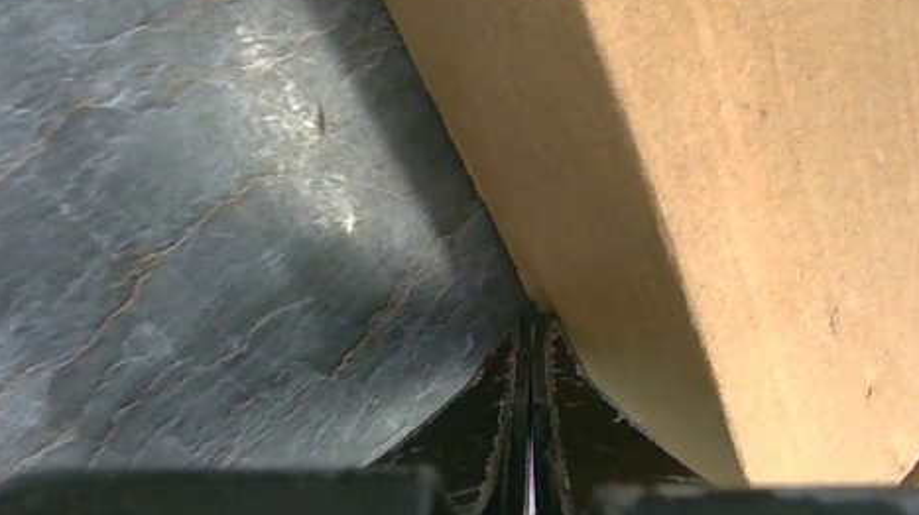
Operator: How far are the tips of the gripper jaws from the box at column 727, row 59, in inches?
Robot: approximately 2.9 in
